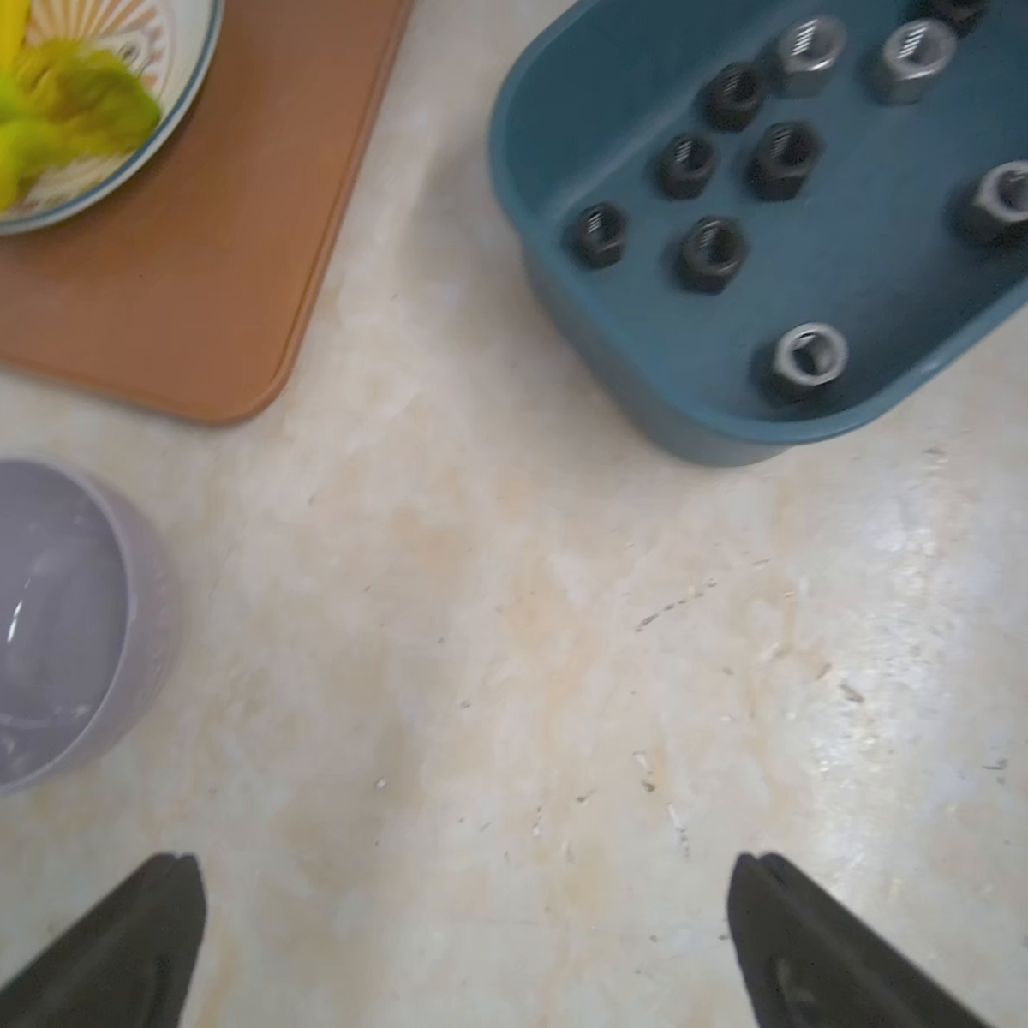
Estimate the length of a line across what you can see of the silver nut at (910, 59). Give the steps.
True size ≈ 2.4 cm
Endpoints: (885, 41), (935, 78)
Apparent size = √((935 − 885)² + (78 − 41)²) = 62 px
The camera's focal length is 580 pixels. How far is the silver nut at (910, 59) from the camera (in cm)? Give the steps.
Depth = focal length × true size ÷ apparent size = 580 × 2.4 ÷ 62 = 22.5 cm
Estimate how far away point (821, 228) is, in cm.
23.8
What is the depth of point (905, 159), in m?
0.237
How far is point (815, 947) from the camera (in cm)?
7.1
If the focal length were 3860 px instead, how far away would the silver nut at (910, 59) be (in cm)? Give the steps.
Depth = focal length × true size ÷ apparent size = 3860 × 2.4 ÷ 62 = 149.4 cm
